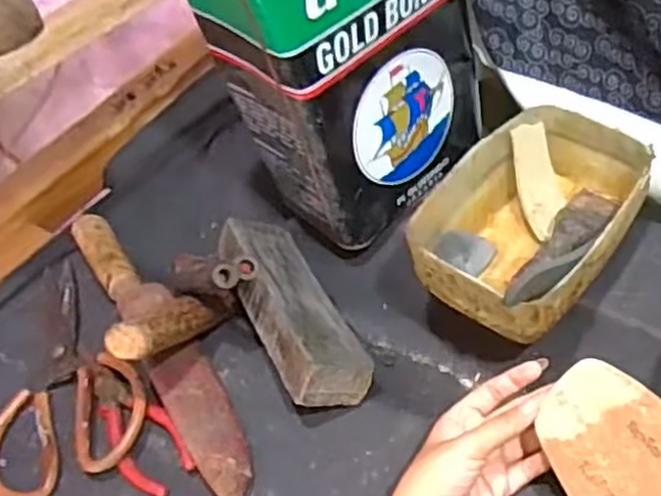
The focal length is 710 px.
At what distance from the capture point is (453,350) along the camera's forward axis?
0.548m

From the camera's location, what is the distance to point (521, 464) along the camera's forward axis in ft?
1.413

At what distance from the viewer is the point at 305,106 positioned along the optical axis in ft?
1.610

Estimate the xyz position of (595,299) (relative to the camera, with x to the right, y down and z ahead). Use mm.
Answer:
(198, 38, 503)

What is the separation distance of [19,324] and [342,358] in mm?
279

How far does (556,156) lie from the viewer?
0.568 meters

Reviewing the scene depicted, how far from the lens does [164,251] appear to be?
67.1cm

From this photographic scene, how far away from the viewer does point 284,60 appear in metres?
0.466

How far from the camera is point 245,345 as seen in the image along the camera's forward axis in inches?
22.41

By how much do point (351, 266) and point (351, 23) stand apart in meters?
0.205

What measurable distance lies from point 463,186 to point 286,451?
0.757 feet

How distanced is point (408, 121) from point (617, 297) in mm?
206

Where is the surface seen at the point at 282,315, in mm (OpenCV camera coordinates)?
(-29, 49, 518)

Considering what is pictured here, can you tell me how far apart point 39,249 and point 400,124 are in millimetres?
332

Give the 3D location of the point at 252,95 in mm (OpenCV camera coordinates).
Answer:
(-47, -104, 541)

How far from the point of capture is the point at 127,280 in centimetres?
60.1

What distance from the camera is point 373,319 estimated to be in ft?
1.948
